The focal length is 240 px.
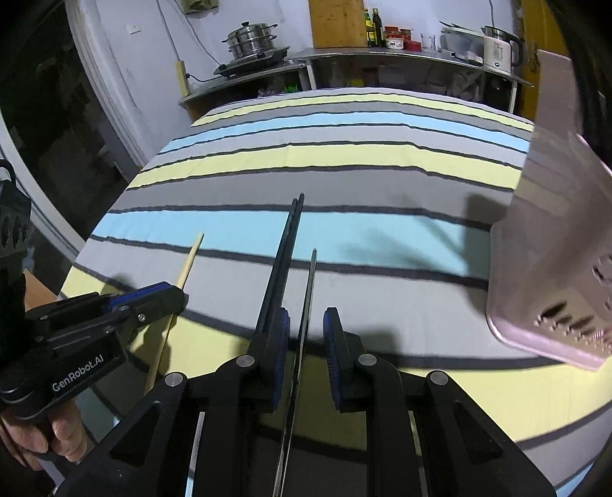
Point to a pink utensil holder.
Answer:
(554, 249)

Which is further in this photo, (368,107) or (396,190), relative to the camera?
(368,107)

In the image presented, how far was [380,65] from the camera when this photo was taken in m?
0.94

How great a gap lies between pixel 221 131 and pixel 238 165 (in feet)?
0.50

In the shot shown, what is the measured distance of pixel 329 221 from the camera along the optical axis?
0.17 metres

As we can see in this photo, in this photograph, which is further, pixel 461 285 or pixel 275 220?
pixel 275 220

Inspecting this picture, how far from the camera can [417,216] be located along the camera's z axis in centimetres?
16.0

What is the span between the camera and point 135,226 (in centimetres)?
23.0

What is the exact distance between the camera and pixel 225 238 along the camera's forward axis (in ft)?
0.61

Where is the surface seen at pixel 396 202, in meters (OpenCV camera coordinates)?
(0.074, -0.043, 0.173)

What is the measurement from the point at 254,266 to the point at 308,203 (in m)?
0.07

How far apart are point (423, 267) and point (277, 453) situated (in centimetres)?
13.8

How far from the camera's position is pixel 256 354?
84 mm

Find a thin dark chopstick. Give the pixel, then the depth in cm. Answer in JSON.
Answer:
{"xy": [311, 278], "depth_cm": 14.7}

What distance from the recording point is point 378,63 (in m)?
0.92

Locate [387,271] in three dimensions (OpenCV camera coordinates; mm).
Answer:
(52, 9, 139)

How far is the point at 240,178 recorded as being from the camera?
0.763 feet

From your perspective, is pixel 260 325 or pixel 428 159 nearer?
pixel 260 325

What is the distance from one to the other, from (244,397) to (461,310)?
12.2cm
